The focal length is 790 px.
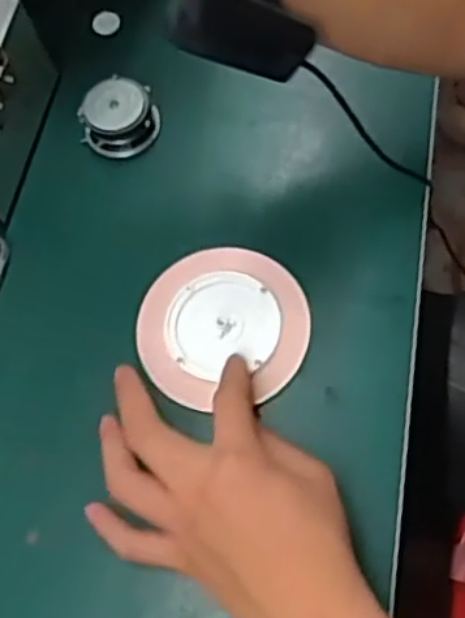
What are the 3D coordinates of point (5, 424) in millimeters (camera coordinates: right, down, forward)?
(-131, 67, 478)

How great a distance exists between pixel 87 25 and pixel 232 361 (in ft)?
0.92

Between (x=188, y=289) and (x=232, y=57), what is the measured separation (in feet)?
0.54

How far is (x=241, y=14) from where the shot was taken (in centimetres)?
35.6

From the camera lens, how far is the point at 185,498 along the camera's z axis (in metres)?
0.40

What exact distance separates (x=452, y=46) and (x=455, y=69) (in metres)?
0.02

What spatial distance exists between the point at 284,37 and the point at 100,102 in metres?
0.19

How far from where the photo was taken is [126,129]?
513mm

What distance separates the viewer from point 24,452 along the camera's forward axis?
47.1 centimetres

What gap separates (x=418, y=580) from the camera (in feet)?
2.15

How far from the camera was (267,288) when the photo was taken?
18.86 inches

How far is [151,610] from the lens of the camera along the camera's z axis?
1.410ft

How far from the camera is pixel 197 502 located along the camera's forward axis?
39.8 centimetres

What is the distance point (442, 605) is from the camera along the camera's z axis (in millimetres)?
646

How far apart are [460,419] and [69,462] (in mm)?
300

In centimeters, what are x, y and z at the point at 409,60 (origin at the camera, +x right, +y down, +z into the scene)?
(9.7, -13.7, 41.9)

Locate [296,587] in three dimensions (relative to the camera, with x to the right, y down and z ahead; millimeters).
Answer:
(30, 127, 368)
